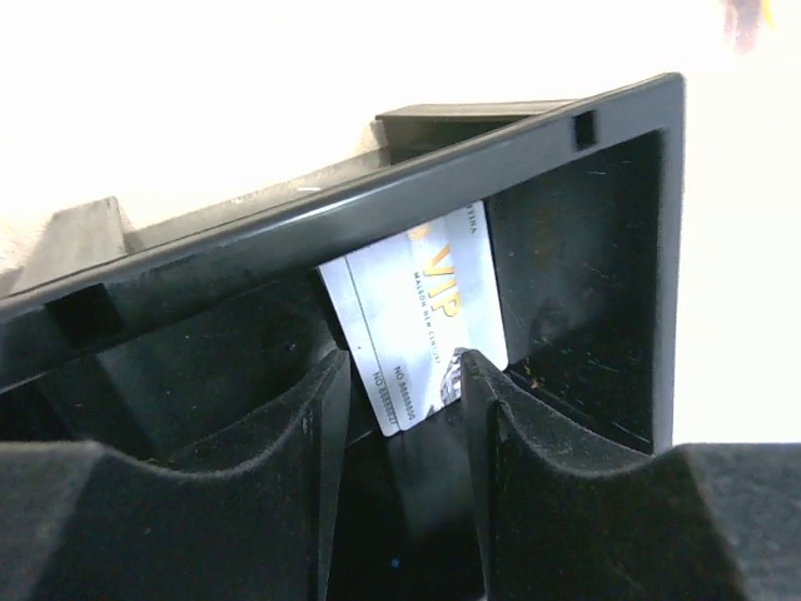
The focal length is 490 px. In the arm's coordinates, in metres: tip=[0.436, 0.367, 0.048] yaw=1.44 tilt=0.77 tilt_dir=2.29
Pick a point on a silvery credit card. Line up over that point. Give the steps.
Silvery credit card: at (413, 294)
Where the gripper would land: (371, 336)
Offset right in the image ~ 0.017 m
Offset up in the image ~ 0.012 m
Image right, in the arm's axes = (cos(yaw), sin(yaw)) = (cos(1.44), sin(1.44)) = (0.130, 0.991)
Image up, in the arm's axes = (-sin(yaw), cos(yaw)) = (-0.991, 0.130)
Move = offset right * image right + offset up * image up = 0.017 * (0.130, 0.991) + 0.012 * (-0.991, 0.130) = (-0.010, 0.018) m
Goal = tip + move = (0.436, 0.367) + (-0.010, 0.018) = (0.426, 0.385) m
Length of the move = sqrt((-0.010)**2 + 0.018**2) = 0.021 m
Lined up to begin with (within 0.02 m)? 0.021 >= 0.02, so no
